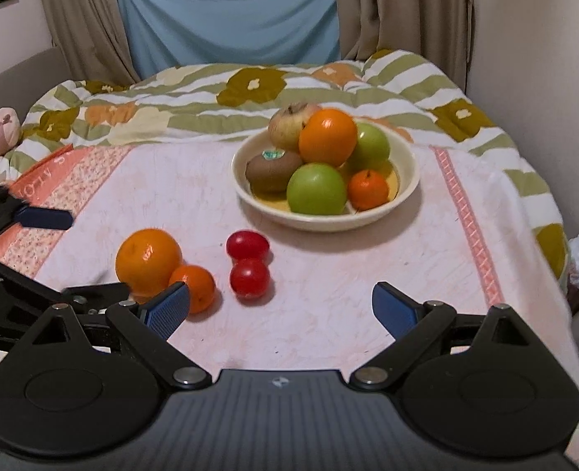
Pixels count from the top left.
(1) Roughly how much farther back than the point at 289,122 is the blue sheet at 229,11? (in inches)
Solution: ~35.7 inches
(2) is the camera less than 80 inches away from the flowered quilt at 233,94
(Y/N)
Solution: Y
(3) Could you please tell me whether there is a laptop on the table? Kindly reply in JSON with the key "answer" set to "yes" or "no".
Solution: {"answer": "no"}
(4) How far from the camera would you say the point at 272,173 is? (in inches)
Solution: ~11.5 inches
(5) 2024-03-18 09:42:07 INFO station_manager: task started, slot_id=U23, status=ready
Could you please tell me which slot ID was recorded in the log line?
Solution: The slot ID is U23.
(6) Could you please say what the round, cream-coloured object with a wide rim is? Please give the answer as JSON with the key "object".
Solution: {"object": "bowl"}
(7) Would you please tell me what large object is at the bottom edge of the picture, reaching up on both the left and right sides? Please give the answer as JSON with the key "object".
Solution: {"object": "black robot gripper"}
